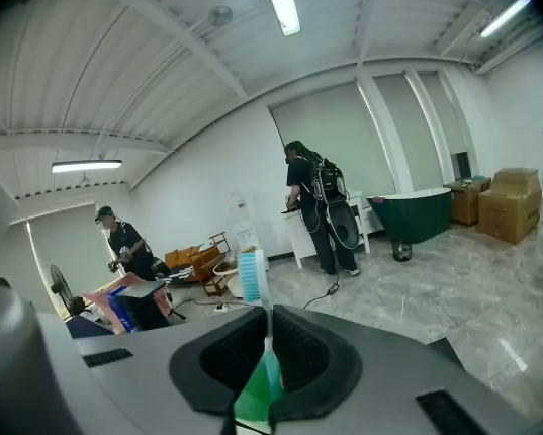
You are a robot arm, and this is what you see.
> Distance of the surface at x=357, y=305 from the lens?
102.8 centimeters
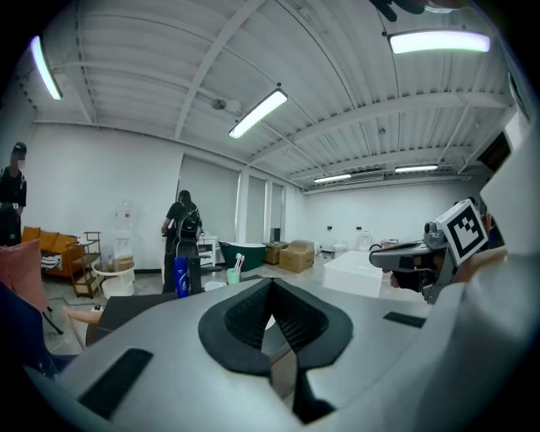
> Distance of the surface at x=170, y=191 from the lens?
219.2 centimeters
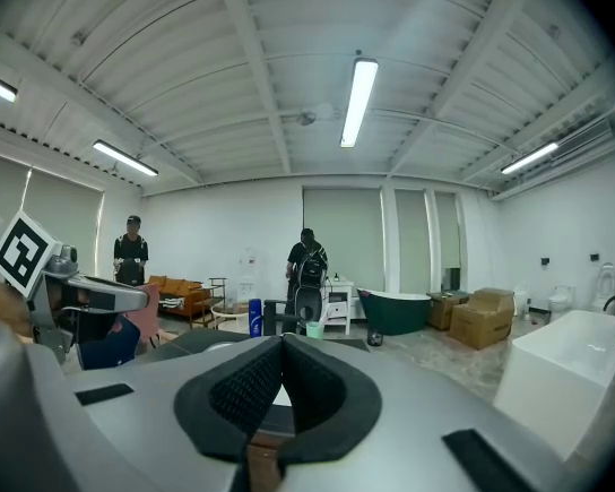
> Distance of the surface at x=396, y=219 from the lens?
306.6 centimeters
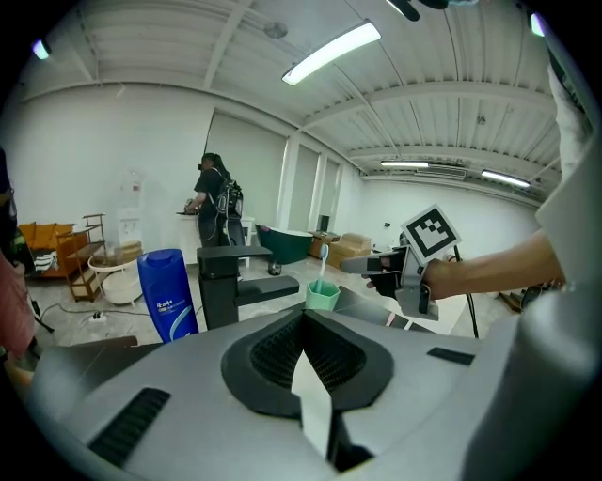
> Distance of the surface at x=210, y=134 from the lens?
177.3 centimeters
